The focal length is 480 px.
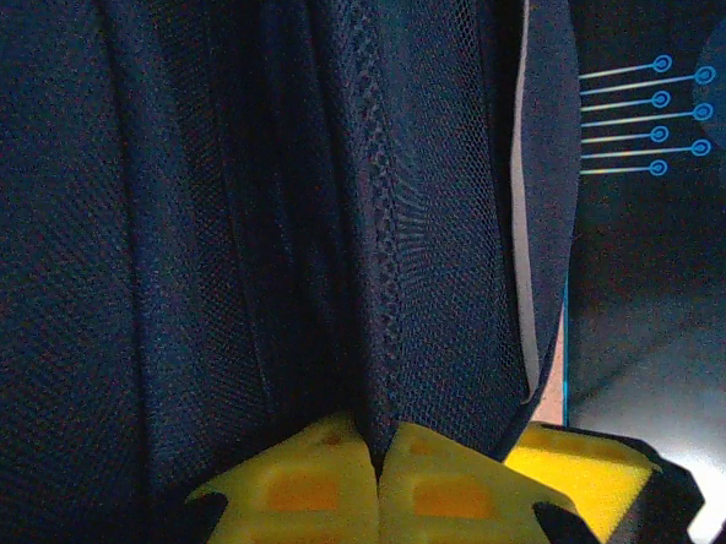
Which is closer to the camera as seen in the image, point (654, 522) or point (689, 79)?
point (654, 522)

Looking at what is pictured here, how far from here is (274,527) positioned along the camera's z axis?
58mm

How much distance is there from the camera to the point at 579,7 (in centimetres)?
54.0

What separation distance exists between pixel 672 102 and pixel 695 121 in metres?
0.032

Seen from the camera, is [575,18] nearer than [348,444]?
No

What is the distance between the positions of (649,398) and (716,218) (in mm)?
233

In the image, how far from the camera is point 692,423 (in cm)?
56.2

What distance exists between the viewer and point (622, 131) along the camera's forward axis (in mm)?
541

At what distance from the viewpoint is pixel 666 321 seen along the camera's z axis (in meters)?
0.556

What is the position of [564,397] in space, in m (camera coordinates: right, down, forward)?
(0.273, 0.170, 0.637)

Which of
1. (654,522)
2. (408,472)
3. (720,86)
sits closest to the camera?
(408,472)

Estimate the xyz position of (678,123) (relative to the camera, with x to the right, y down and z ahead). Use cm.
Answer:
(34.3, -16.2, 50.7)

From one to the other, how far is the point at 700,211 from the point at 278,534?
601 mm

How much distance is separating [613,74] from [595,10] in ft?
0.244

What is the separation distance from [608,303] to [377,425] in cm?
59.3

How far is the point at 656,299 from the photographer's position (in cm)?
55.7

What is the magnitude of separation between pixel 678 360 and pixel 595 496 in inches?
20.13

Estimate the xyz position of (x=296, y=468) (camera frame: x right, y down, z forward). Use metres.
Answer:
(-0.010, 0.029, 0.071)

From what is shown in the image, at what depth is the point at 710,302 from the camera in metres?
0.525

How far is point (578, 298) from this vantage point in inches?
24.01

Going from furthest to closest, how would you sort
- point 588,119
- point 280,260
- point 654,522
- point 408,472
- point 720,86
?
point 588,119 > point 720,86 > point 654,522 > point 280,260 > point 408,472

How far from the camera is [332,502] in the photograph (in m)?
0.066
